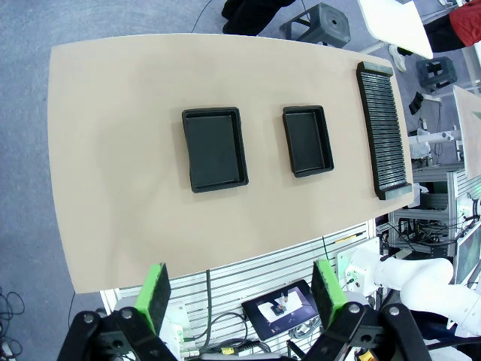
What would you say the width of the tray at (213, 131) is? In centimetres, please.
13.2 cm.
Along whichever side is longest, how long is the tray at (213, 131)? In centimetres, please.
18.9 cm.
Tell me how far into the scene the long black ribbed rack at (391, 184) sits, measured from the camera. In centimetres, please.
86.5 cm.
